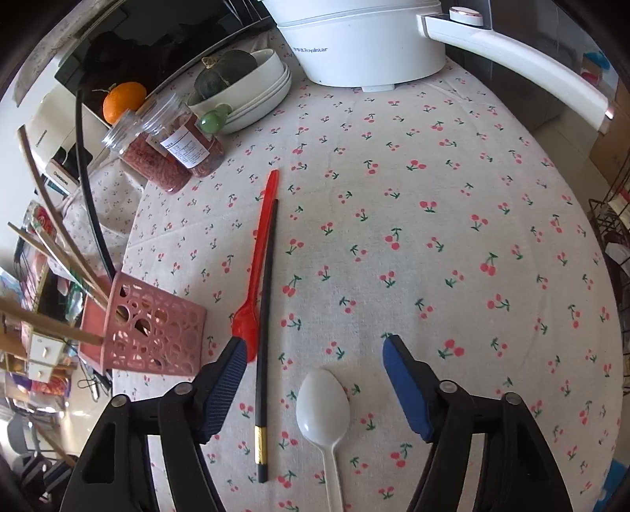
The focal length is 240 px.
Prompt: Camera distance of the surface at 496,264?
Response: Around 13.8 centimetres

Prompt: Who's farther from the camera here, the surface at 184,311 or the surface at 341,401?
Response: The surface at 184,311

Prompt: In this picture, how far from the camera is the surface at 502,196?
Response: Around 14.9 centimetres

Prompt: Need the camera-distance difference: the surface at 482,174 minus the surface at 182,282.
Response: Around -7.4 centimetres

